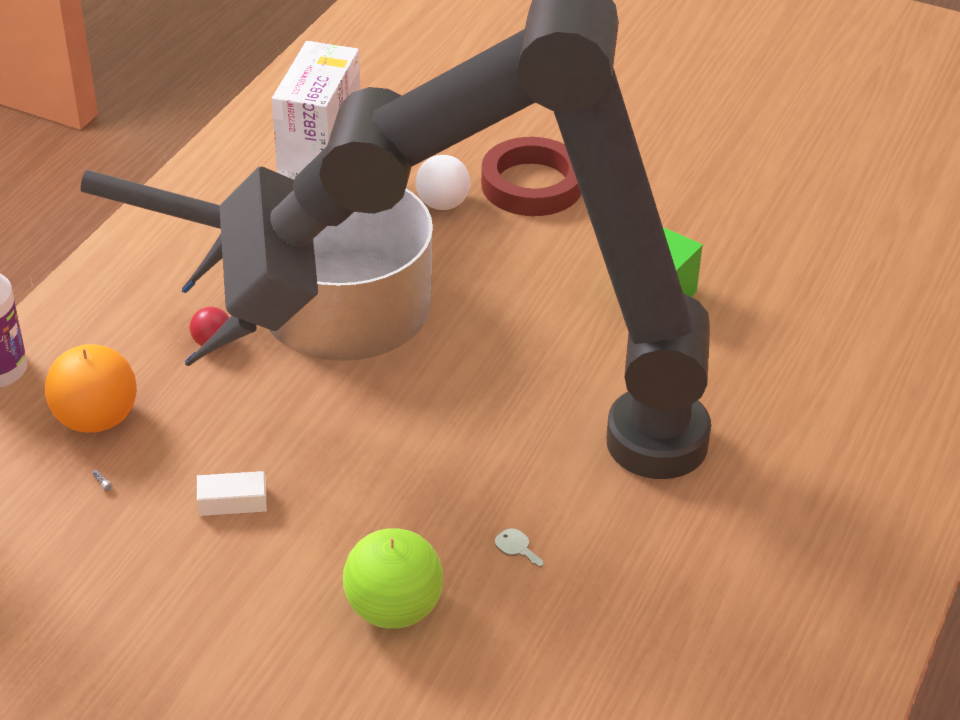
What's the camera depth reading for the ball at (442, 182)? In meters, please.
1.81 m
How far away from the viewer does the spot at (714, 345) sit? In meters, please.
1.71 m
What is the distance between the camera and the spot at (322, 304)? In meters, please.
1.63 m
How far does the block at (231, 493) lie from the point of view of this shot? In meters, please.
1.52 m
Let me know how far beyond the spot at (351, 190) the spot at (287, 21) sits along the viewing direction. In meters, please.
1.84 m
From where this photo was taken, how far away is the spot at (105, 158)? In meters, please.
2.92 m
